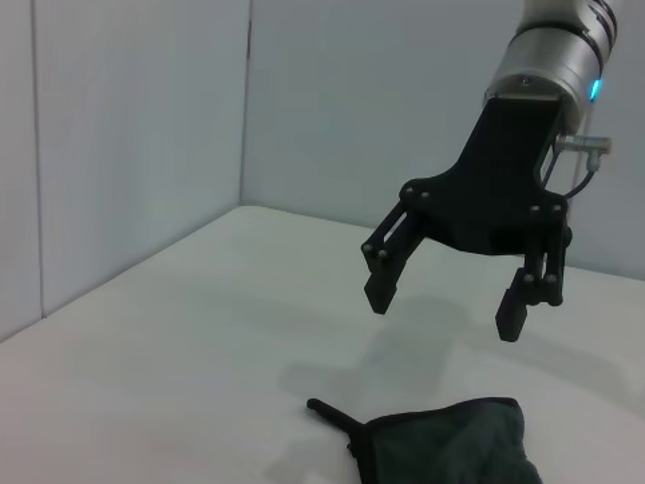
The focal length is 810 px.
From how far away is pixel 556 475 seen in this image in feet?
1.79

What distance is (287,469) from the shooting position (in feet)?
1.70

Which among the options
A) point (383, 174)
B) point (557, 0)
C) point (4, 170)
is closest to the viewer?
point (557, 0)

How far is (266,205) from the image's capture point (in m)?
1.00

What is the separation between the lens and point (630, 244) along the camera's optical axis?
886 millimetres

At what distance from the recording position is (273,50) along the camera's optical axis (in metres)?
0.93

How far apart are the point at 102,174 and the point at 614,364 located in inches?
18.56

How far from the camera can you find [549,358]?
0.70 meters

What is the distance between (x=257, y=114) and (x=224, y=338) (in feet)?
1.21

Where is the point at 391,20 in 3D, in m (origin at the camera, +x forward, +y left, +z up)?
(0.878, -0.074, 0.238)

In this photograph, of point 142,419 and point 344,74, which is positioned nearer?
point 142,419

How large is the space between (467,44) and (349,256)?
0.26 m

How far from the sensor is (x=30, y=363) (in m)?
0.61

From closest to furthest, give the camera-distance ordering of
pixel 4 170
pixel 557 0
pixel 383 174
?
pixel 557 0
pixel 4 170
pixel 383 174

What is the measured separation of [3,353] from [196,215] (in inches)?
12.69

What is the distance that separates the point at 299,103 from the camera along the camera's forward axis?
0.94m

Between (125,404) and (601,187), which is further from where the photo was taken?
(601,187)

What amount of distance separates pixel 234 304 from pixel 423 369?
0.19 m

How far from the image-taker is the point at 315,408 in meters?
0.58

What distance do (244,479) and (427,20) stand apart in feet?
1.80

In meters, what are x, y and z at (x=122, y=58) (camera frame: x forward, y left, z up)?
(0.705, 0.173, 0.159)

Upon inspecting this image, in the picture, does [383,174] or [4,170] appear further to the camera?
[383,174]

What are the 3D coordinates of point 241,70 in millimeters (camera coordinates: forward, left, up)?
(927, 92, 196)
